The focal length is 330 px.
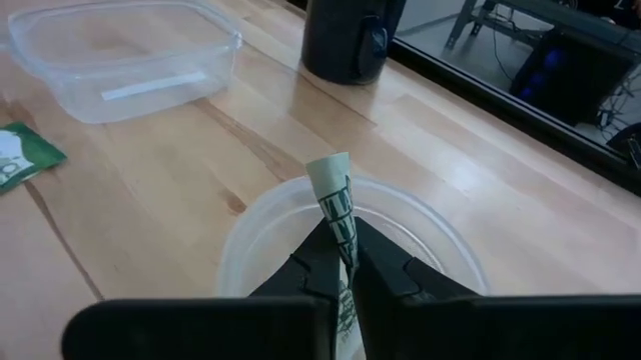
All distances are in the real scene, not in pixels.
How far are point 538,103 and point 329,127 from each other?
244.4 cm

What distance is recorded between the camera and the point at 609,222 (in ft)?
0.826

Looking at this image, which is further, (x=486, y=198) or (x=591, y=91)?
(x=591, y=91)

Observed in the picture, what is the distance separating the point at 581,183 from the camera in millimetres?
282

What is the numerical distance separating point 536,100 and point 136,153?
2567 millimetres

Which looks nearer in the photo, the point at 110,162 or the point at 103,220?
the point at 103,220

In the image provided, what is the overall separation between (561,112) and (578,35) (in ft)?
1.509

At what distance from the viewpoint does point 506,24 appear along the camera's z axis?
8.069 feet

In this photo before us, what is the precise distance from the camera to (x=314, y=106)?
0.289 m

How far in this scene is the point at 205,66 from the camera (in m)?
0.257

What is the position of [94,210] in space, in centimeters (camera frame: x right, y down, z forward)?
(-12.3, 1.7, 17.9)

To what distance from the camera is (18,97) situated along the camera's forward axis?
0.230m

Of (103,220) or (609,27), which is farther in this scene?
(609,27)

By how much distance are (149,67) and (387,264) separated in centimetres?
22.2

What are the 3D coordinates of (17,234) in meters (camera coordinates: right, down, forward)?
(-0.150, 0.027, 0.162)

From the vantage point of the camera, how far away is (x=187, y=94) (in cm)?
26.3

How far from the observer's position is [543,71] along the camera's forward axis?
2075 mm

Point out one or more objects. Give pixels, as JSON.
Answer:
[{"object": "round cup", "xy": [440, 249]}]
